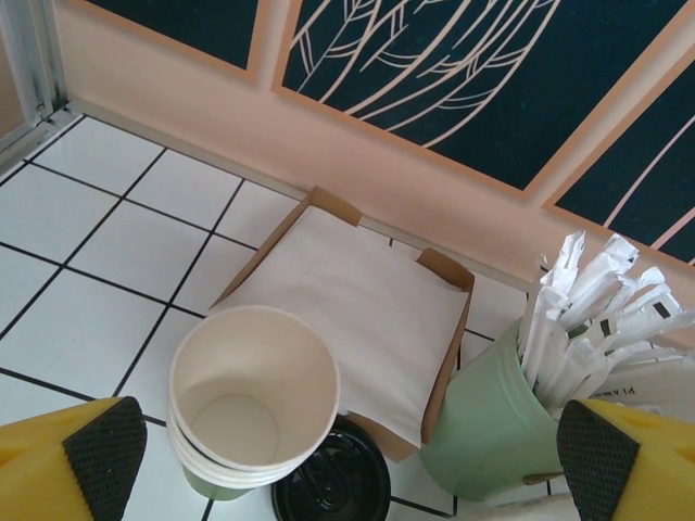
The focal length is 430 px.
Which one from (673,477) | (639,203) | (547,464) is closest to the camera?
(673,477)

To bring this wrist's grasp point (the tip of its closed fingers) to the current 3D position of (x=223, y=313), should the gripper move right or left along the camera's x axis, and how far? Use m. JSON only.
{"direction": "left", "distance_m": 0.068}

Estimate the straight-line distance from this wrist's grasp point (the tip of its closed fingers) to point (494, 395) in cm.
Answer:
24.0

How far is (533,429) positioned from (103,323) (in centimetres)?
34.7

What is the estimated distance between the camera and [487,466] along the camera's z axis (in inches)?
13.12

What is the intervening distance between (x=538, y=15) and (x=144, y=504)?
1.670ft

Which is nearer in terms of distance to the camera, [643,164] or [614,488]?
[614,488]

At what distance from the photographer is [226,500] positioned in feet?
1.026

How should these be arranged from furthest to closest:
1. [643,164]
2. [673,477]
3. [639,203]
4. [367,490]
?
[639,203] → [643,164] → [367,490] → [673,477]

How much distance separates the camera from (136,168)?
483 millimetres

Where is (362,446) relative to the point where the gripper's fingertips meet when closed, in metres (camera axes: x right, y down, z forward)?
(0.012, 0.111, 0.245)

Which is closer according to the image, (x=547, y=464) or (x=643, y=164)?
(x=547, y=464)

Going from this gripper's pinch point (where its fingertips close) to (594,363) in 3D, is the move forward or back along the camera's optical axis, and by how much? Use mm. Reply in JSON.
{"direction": "forward", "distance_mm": 146}

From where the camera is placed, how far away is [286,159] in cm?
54.4

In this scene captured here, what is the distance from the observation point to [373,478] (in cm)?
33.4

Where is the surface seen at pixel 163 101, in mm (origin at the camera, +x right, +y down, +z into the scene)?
(-222, -197, 520)

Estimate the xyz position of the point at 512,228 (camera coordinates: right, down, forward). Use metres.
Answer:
(0.215, -0.044, 0.552)

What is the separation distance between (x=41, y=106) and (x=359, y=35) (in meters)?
0.400

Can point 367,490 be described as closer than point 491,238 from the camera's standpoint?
Yes

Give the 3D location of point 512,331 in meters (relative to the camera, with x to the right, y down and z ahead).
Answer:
(0.119, 0.049, 0.307)

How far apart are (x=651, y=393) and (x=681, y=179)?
0.313 m

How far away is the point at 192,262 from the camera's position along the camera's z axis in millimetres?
433

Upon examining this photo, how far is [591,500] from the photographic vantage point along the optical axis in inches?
3.29

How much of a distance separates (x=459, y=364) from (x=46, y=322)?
393 millimetres

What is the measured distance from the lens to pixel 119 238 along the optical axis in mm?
422

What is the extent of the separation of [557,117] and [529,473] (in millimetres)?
342

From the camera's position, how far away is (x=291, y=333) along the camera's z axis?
0.831 ft
